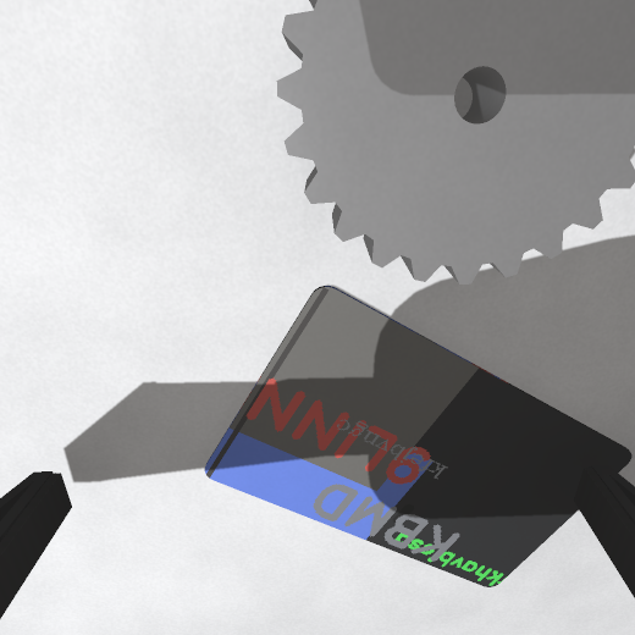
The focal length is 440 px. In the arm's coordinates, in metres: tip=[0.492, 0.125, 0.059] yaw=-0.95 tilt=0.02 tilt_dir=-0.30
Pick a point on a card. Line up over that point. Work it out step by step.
Card: pixel (407, 443)
Spot straight below the gripper: (327, 464)
Offset right in the picture ≈ 0.018 m
Offset up in the picture ≈ 0.006 m
Picture right, in the arm's axes = (cos(yaw), sin(yaw)) = (cos(-0.95), sin(-0.95)) = (0.582, -0.813)
Picture up, in the arm's axes = (-sin(yaw), cos(yaw)) = (0.813, 0.582)
Move = offset right × picture right + offset up × picture up = 0.018 × (0.582, -0.813) + 0.006 × (0.813, 0.582) = (0.015, -0.011) m
New position = tip + move = (0.492, 0.125) + (0.015, -0.011) = (0.507, 0.114) m
Distance to move = √(0.015² + (-0.011)²) = 0.019 m
Lined up to begin with (within 0.02 m)? 0.019 < 0.02, so yes
